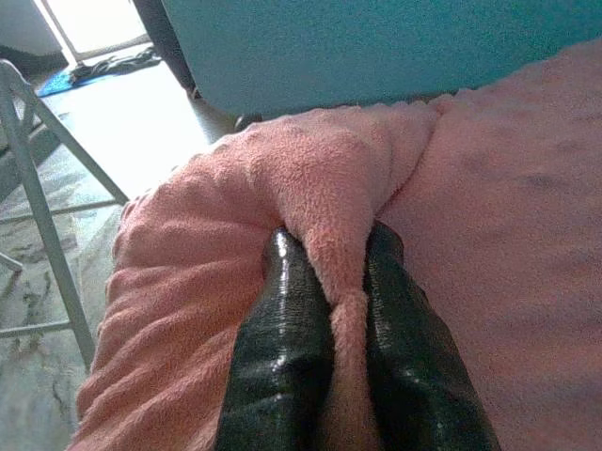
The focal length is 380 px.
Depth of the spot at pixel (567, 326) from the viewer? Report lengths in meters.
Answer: The depth is 0.085 m.
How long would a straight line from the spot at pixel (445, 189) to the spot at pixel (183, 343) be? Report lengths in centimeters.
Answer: Just about 8.7 cm.
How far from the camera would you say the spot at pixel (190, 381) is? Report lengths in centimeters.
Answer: Around 9.2 cm.
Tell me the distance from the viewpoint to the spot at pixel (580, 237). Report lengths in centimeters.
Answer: The spot at pixel (580, 237) sits about 9.8 cm away.
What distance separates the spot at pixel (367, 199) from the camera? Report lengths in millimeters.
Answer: 82 mm, roughly.
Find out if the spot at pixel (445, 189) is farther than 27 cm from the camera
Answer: No.
